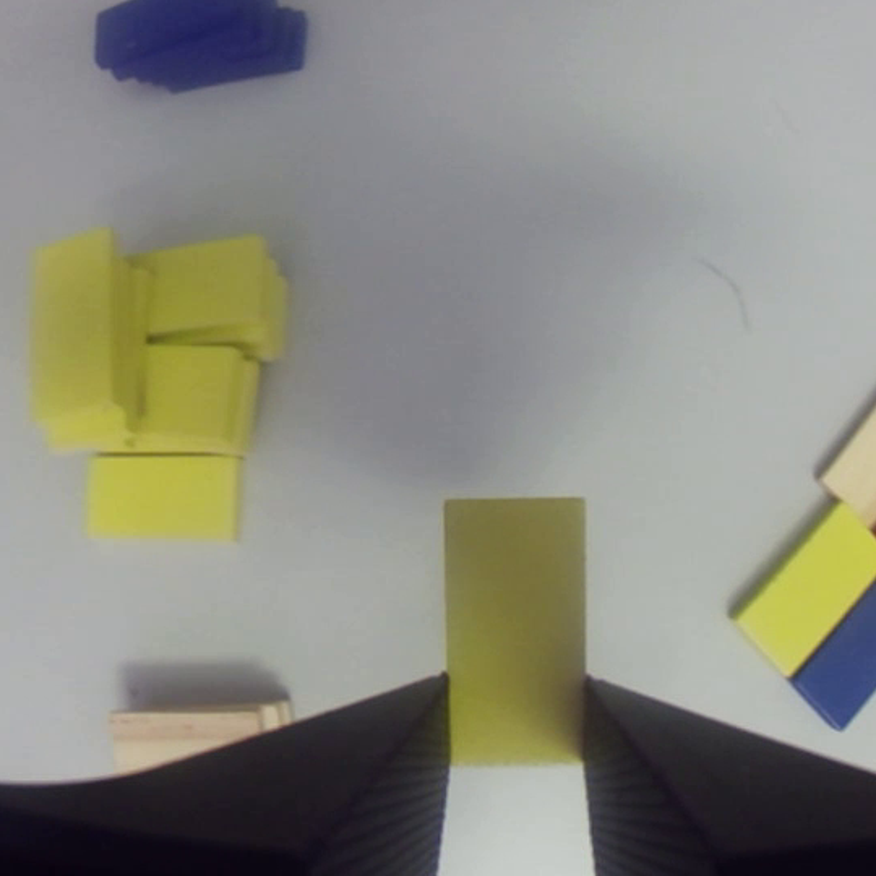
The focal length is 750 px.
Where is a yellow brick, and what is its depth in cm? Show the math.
Location: (515, 536)
Opposite edges: (515, 500), (515, 763)
Size in pixels = 763 - 500 = 263 px
Real size ≈ 4.6 cm
Depth = focal length × real size / size in pixels = 750 × 4.6 / 263 = 13.1 cm
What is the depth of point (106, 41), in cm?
15.0
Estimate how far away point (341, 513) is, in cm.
17.5
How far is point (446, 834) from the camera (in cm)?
17.0
